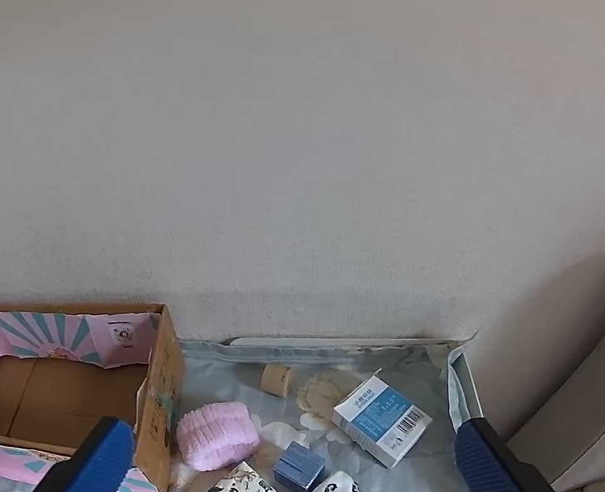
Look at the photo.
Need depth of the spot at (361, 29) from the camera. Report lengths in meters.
~0.238 meters
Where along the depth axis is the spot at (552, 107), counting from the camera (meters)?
~0.259 meters
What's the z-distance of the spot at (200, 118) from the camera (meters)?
~0.277 meters
